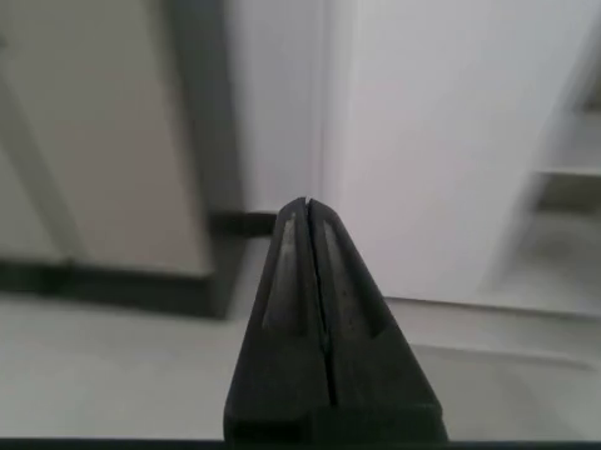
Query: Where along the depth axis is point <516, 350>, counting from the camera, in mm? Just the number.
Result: 646
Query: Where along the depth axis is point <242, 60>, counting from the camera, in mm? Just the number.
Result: 620
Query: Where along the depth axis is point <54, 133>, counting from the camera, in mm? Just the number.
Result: 455
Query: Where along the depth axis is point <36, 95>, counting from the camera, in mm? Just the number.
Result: 425
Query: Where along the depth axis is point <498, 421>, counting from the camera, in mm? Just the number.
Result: 589
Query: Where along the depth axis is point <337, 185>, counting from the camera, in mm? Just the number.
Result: 471
